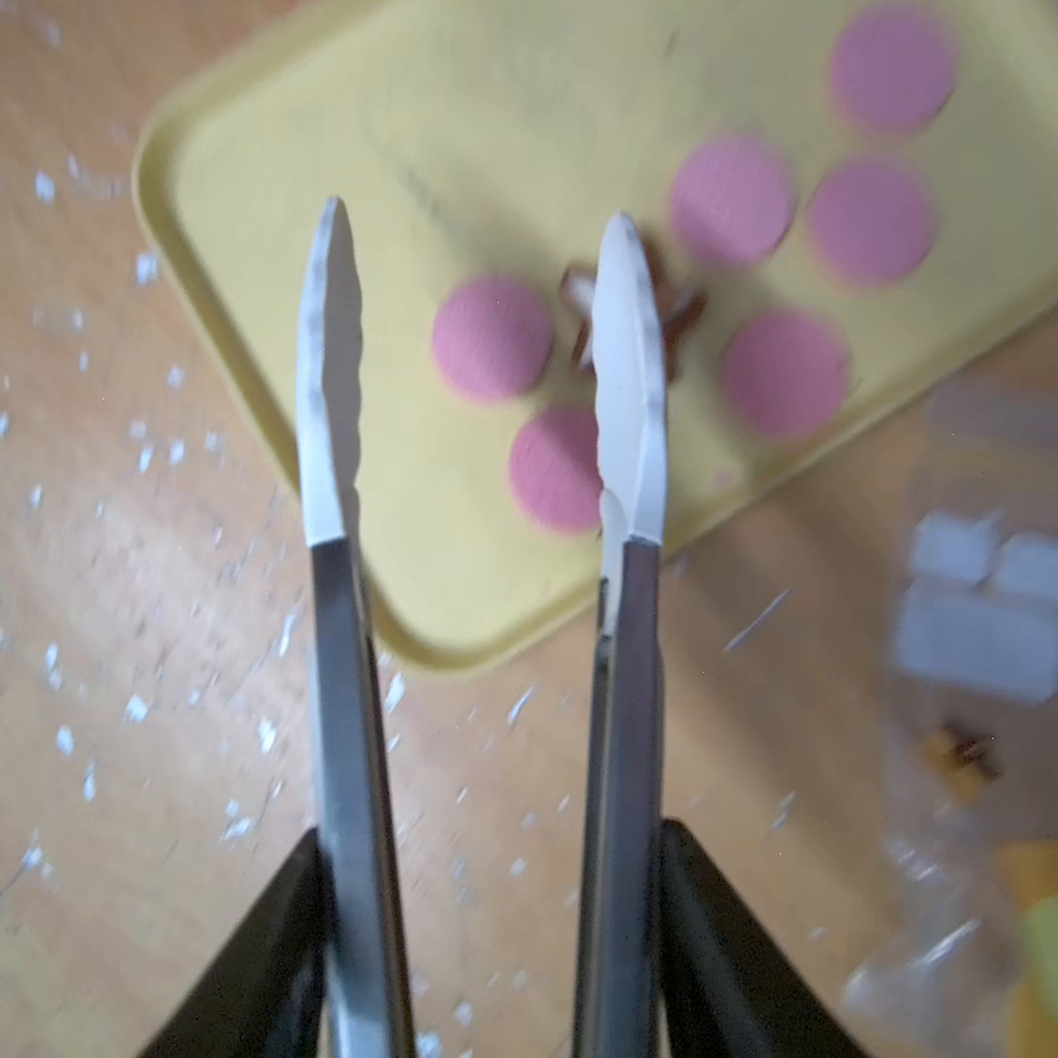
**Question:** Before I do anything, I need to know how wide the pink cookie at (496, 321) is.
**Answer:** About 4.3 cm

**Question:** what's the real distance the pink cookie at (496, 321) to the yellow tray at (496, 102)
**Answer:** About 7.6 cm

